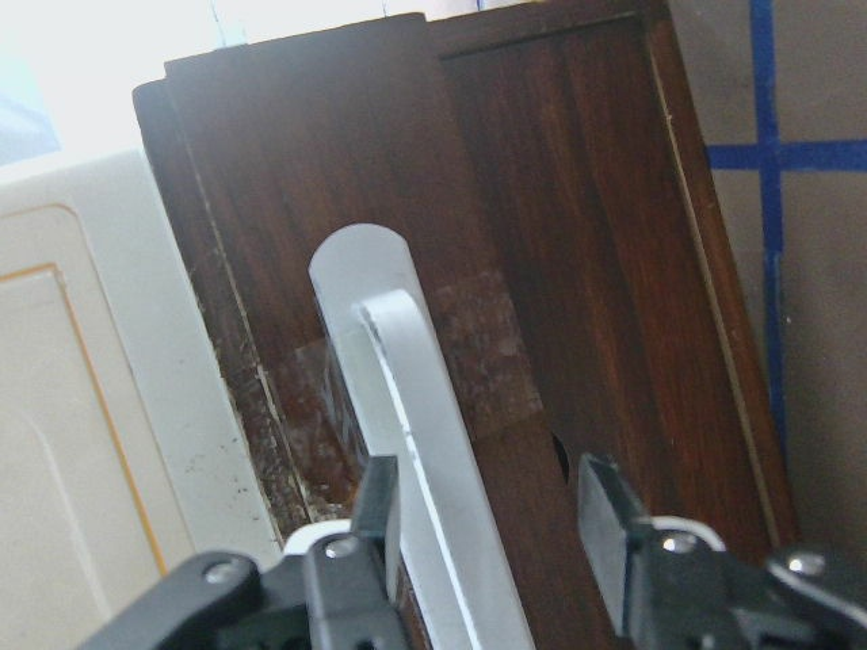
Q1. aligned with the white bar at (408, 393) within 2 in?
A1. yep

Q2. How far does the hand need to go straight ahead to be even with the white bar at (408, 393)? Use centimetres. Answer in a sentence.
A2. In the gripper's forward direction, the gap from the tips to the white bar at (408, 393) measures 2.4 cm.

